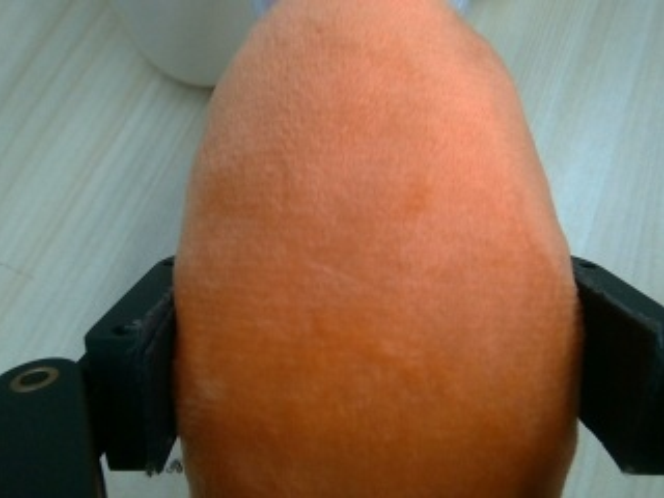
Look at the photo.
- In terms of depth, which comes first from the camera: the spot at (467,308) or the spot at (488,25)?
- the spot at (467,308)
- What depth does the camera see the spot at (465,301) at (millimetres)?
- 64 mm
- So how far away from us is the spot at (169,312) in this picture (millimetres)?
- 75 mm
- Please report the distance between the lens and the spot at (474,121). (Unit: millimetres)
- 70 mm
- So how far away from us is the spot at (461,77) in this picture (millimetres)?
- 72 mm
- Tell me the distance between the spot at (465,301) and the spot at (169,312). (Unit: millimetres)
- 48 mm
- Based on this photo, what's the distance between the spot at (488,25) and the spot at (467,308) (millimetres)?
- 207 mm
